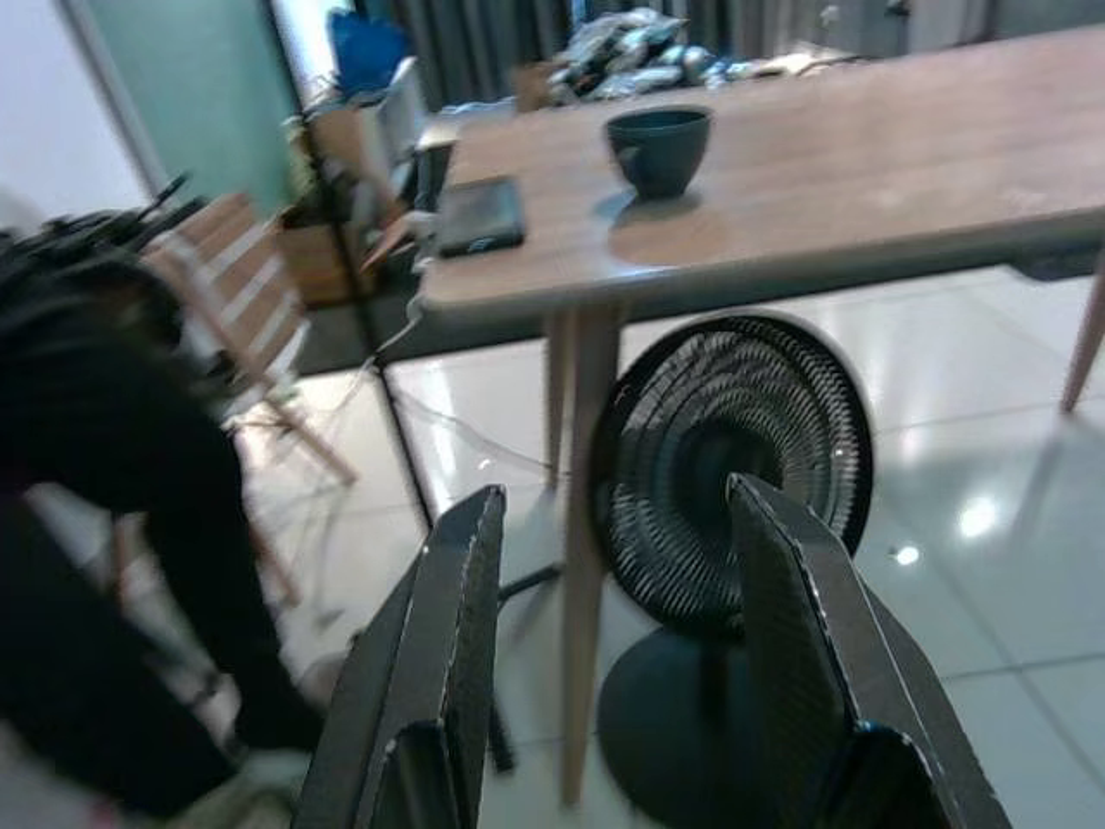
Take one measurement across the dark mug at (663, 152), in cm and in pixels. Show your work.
Physical size ≈ 7.2 cm
Edges: (613, 152), (703, 152)
Size in the image = 703 - 613 = 90 px
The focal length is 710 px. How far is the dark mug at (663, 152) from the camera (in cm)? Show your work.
Distance from the camera = focal length × physical size / size in the image = 710 × 7.2 / 90 = 56.8 cm
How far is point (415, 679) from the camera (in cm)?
7.0
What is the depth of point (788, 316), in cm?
64.6
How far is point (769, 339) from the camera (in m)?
0.642
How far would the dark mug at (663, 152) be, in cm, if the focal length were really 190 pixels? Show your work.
Distance from the camera = focal length × physical size / size in the image = 190 × 7.2 / 90 = 15.2 cm
